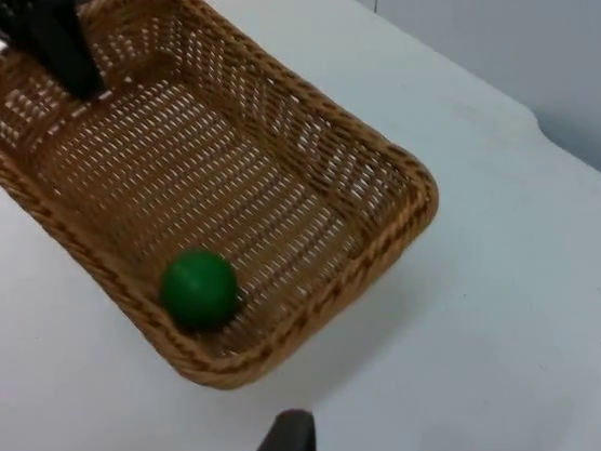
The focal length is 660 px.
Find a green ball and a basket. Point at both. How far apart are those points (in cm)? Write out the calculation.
Green ball: at (200, 297), depth ~ 44.5 cm
Basket: at (208, 148), depth ~ 56.3 cm
Gap across the image ~ 12.5 cm
Depth gap = 56.3 - 44.5 = 11.8 cm
Distance = sqrt(gap across the image**2 + depth gap**2) = sqrt(12.5**2 + 11.8**2) = 17.2 cm
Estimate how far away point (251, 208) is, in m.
0.534
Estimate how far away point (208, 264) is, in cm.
45.2
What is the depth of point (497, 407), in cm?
51.3
